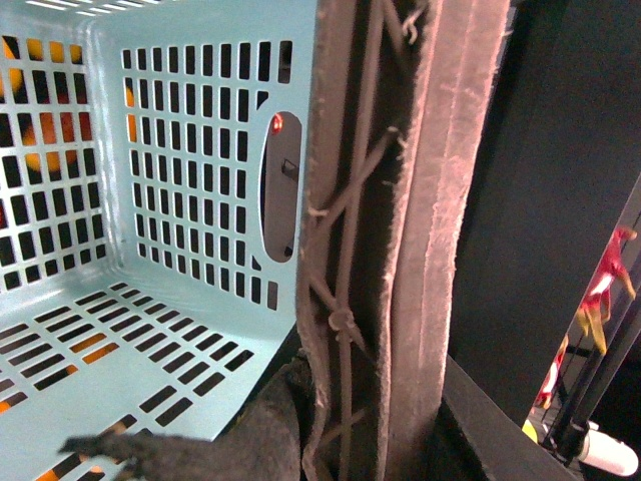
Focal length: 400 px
**Question:** Less than 20 cm from the camera: is that where the point at x=246, y=213 is? Yes or no?
**Answer:** No.

**Question:** Can you tell me which is farther away, the point at x=418, y=244 or the point at x=196, y=238?
**Answer:** point at x=196, y=238

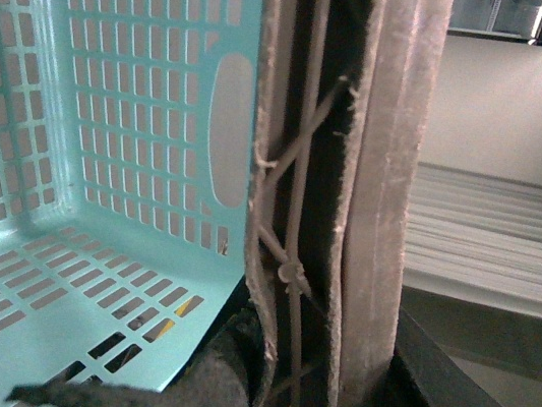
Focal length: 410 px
**Question:** Less than 57 cm from the camera: is that where the basket at x=98, y=148 is? Yes or no?
**Answer:** Yes.

**Question:** Can you tell me which is farther away, the point at x=357, y=93 or the point at x=115, y=24?
**Answer:** point at x=115, y=24

